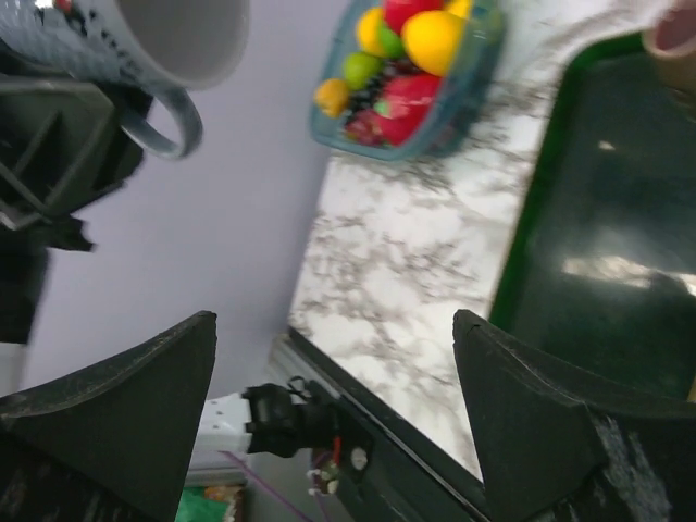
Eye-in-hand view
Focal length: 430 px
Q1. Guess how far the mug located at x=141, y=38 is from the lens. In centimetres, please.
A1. The mug located at x=141, y=38 appears at a camera distance of 14.3 centimeters.

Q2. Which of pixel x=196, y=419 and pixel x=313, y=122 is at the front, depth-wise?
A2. Measured from the camera, the closer of pixel x=196, y=419 and pixel x=313, y=122 is pixel x=196, y=419.

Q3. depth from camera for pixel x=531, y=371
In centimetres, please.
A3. Seen from the camera, pixel x=531, y=371 lies at a depth of 8.9 centimeters.

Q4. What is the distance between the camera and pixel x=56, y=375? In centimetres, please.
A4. Measured from the camera, pixel x=56, y=375 is 70.2 centimeters away.

